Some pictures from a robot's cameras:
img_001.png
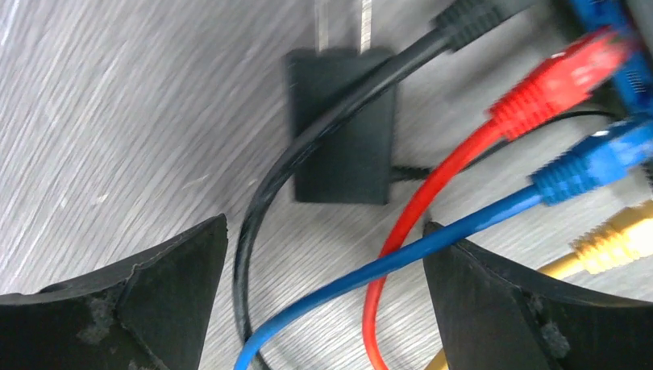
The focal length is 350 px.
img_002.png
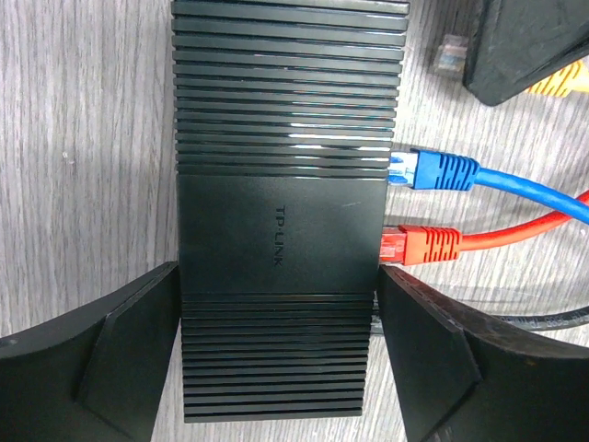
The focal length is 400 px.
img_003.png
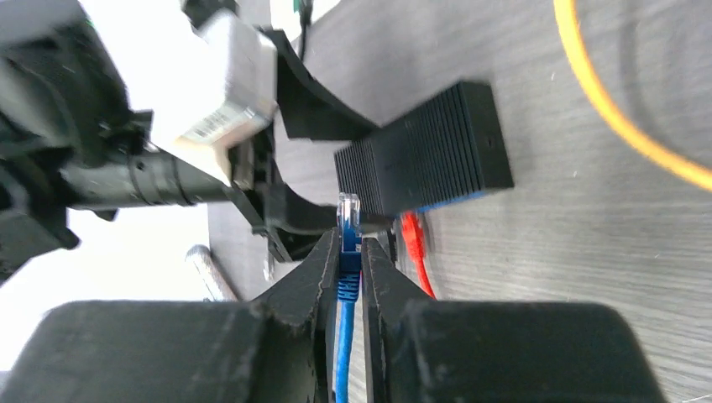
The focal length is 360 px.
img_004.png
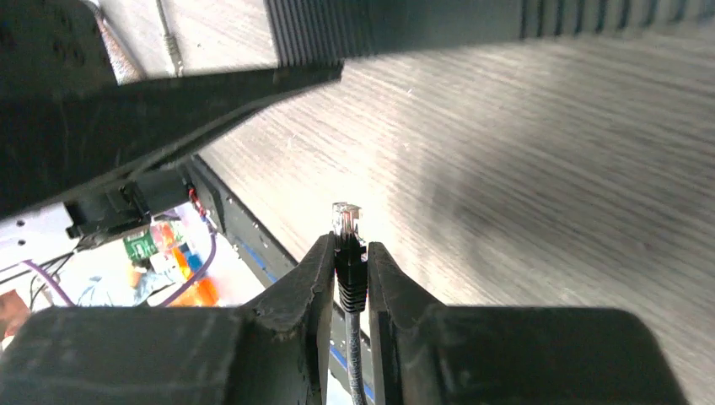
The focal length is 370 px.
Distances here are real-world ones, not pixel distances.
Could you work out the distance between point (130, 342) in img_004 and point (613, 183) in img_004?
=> 10.0cm
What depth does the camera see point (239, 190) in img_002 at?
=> 11.9cm
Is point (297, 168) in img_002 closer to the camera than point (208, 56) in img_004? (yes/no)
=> yes
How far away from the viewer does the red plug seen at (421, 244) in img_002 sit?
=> 14.2cm
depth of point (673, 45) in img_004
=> 6.9cm
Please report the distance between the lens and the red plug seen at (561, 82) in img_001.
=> 10.0cm
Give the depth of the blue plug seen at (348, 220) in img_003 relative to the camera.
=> 14.7cm
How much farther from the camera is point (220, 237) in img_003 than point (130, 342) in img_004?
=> 67.3cm
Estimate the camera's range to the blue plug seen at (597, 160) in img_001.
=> 9.7cm
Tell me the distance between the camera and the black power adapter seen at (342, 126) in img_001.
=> 12.1cm
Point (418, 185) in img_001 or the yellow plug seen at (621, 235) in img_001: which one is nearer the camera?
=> the yellow plug seen at (621, 235) in img_001
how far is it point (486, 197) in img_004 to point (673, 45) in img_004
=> 6.0cm
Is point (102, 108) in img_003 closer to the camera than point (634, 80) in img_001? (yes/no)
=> no
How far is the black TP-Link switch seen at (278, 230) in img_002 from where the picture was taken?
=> 12.4cm
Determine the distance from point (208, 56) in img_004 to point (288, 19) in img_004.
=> 18.2cm
